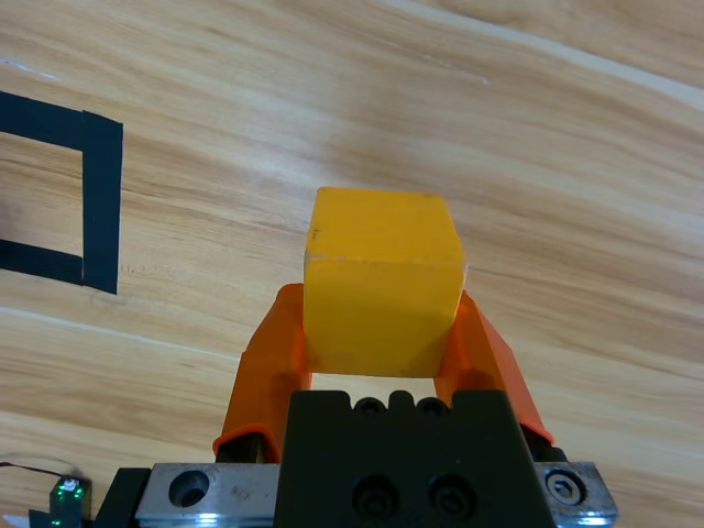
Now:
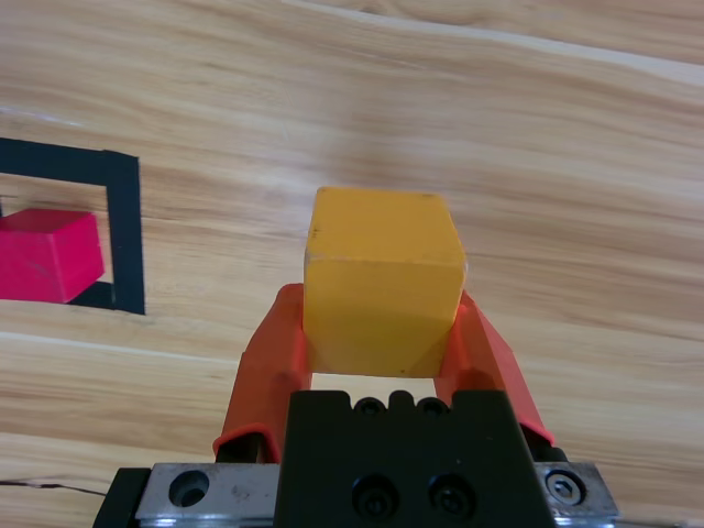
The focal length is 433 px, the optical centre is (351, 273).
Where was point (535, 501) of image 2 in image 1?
on the gripper
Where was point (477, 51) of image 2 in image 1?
[507, 54]
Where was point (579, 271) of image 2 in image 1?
[576, 296]
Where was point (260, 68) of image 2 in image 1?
[268, 42]
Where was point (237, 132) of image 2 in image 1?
[235, 110]
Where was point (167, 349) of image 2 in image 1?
[137, 332]
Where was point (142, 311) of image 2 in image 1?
[113, 290]
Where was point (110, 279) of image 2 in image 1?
[80, 253]
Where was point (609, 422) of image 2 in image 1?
[582, 446]
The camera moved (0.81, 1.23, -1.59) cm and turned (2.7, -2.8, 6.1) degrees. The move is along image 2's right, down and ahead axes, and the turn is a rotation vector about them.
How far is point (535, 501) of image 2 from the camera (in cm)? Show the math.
In image 1: it moves with the camera, so can't triangulate
Estimated depth ≈ 6.4 cm
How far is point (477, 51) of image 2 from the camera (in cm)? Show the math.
In image 1: (507, 54)
Lens distortion: small
With the camera's turn undone = (507, 54) rotated by (-2.7, 2.8, -6.1) degrees = (504, 59)
Disparity in x = 504 - 477 = 27 px
Pixels from centre = 504 - 351 = 153 px
Depth = (focal length · move right - pixels from centre · move ahead) / disparity = (433 · 0.81 - 153 · (-1.59)) / 27 = (350.73 - (-243.27)) / 27 = 594 / 27 = 22.0 cm
